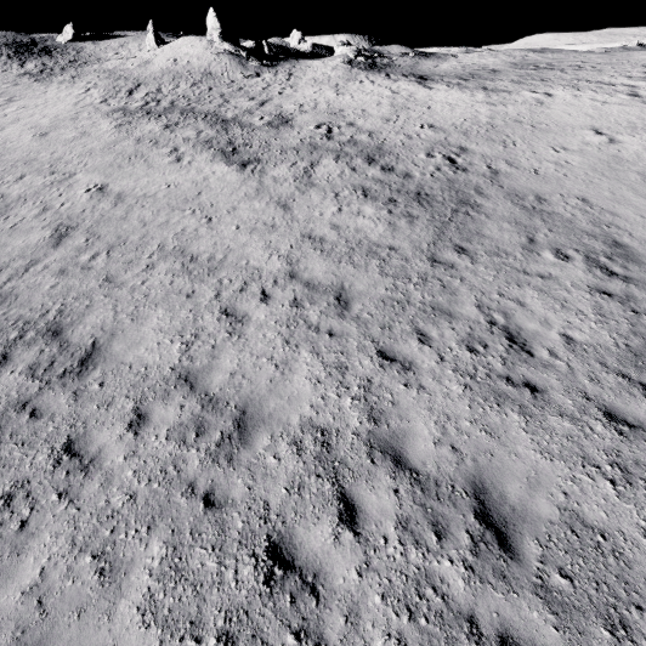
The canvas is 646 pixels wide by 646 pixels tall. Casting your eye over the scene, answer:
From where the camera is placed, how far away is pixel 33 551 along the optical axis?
550cm

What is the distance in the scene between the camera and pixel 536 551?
4.96 meters

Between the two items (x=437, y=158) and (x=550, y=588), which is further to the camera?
(x=437, y=158)

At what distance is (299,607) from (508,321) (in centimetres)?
690

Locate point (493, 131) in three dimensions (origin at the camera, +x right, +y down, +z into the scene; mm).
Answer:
(8778, -9836, 19209)

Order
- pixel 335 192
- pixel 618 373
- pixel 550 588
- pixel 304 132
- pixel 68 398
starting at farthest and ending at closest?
pixel 304 132 > pixel 335 192 > pixel 68 398 > pixel 618 373 > pixel 550 588

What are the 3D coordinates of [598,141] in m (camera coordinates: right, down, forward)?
(12.90, -8.52, 17.35)

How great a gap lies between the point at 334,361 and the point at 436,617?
4.47 m

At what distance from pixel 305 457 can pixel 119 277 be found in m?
8.19

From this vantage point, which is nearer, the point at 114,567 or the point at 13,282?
the point at 114,567

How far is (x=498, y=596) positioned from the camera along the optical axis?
15.1 feet

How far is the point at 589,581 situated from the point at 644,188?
1476 centimetres

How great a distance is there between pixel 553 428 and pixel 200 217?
1244cm

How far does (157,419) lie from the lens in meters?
7.18

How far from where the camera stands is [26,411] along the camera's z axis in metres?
7.57

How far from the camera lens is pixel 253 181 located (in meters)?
16.2

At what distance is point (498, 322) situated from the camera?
8.69 m

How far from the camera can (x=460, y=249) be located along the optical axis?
440 inches

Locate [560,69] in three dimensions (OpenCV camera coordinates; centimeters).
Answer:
(1864, -1988, 2894)

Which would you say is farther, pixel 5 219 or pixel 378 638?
pixel 5 219

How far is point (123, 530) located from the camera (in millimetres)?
5618

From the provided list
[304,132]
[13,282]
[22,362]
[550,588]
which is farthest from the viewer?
[304,132]

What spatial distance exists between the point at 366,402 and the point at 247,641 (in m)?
3.72
